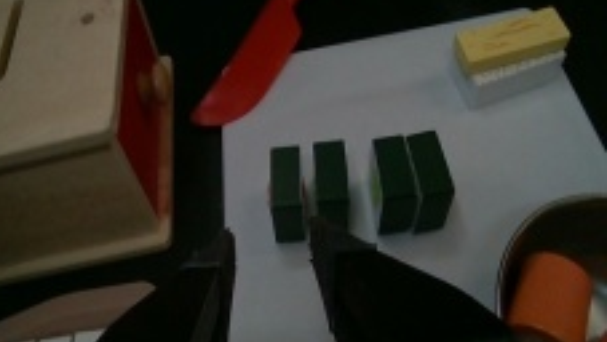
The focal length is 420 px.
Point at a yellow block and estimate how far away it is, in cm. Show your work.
Position in the image: (541, 33)
Endpoints: (459, 55), (562, 26)
Size in pixels = sqrt((562 - 459)^2 + (55 - 26)^2) = 107 px
Physical size ≈ 7.5 cm
Depth = focal length * physical size / size in pixels = 420 * 7.5 / 107 = 29.4 cm
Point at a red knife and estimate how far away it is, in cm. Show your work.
Position in the image: (274, 38)
Endpoints: (257, 19), (296, 44)
Size in pixels = sqrt((296 - 257)^2 + (44 - 19)^2) = 46 px
Physical size ≈ 4.2 cm
Depth = focal length * physical size / size in pixels = 420 * 4.2 / 46 = 38.3 cm
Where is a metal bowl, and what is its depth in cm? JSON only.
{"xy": [576, 228], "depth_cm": 23.0}
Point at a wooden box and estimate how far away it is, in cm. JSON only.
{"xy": [46, 89], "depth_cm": 25.2}
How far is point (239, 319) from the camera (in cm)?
27.3
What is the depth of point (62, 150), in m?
0.237
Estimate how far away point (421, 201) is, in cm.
25.5
